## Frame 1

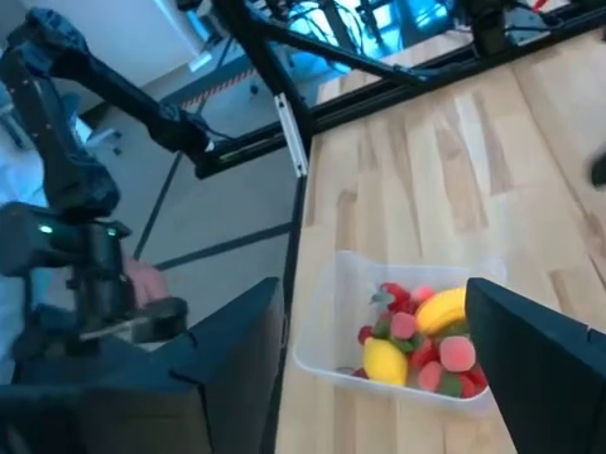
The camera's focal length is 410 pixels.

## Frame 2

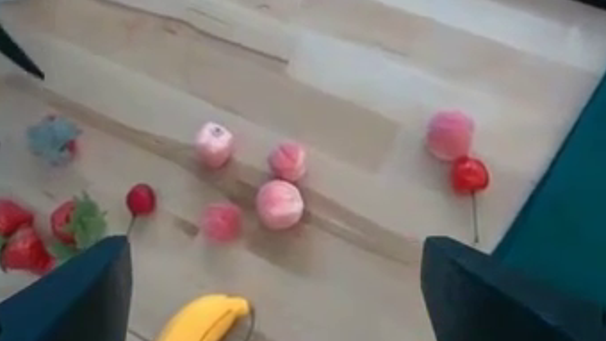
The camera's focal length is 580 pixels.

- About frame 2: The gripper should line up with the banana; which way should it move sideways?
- left
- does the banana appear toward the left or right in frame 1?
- right
